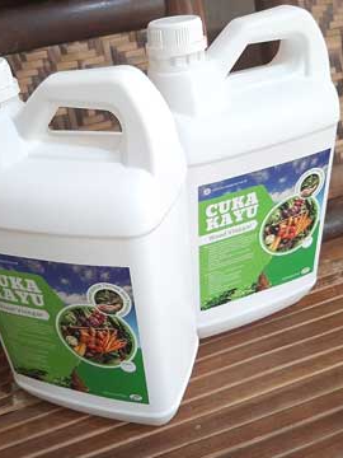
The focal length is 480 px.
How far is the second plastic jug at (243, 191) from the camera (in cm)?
52.7
